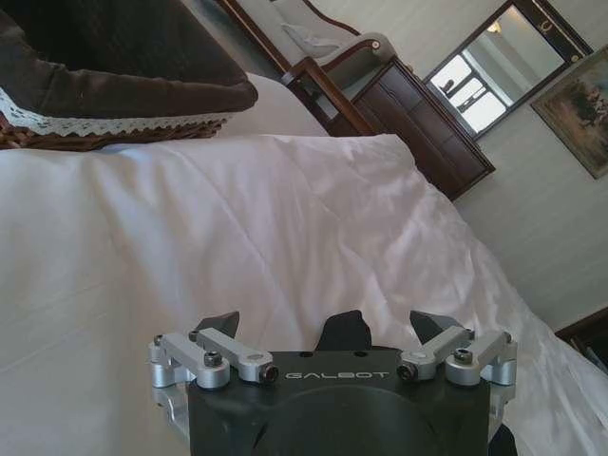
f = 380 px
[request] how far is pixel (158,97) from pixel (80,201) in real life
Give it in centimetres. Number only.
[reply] 15.5
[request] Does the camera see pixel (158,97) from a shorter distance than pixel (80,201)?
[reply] nope
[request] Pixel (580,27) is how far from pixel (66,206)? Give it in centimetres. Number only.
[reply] 370.0
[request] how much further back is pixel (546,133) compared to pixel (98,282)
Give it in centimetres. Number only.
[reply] 282.5
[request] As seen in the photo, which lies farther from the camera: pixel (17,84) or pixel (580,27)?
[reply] pixel (580,27)
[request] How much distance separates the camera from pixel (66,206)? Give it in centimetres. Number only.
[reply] 20.0
